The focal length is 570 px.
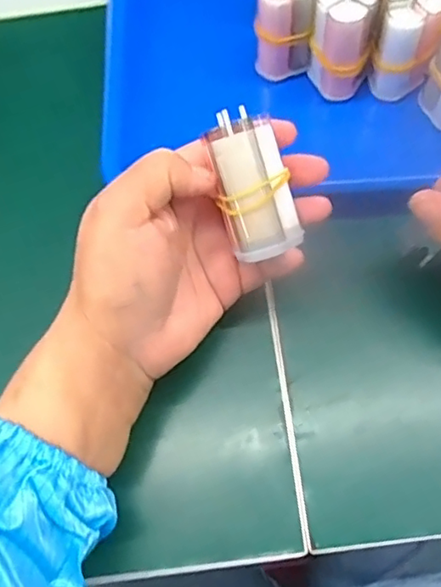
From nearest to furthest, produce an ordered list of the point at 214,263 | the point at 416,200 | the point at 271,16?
1. the point at 416,200
2. the point at 214,263
3. the point at 271,16

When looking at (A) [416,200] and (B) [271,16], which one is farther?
(B) [271,16]

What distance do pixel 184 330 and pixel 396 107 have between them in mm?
221

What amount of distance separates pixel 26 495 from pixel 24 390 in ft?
0.156

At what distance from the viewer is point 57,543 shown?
0.845 feet

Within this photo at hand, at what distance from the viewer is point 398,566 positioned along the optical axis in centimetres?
41.0

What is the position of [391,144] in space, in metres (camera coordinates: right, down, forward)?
(0.120, -0.104, 0.405)

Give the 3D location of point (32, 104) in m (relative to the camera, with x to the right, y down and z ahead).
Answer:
(-0.148, -0.149, 0.472)

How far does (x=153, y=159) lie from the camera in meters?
0.265

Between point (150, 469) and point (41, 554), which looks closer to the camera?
point (41, 554)

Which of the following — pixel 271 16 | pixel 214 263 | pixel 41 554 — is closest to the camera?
pixel 41 554

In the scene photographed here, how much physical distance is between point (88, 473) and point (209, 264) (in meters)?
0.122

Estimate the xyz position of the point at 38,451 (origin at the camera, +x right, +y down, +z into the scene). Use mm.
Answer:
(-82, 71, 256)

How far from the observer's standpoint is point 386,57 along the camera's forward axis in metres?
0.358

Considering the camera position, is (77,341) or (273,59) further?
(273,59)

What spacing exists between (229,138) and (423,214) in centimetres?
10.1

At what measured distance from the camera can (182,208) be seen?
0.294 metres

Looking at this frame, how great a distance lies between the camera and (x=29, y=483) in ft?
0.814

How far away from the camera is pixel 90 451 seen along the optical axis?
0.272 metres

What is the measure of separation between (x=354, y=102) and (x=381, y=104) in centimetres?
1.9

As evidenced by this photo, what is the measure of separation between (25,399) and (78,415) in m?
0.025

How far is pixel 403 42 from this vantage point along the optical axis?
13.62 inches

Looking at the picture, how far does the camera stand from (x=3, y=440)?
0.255 metres
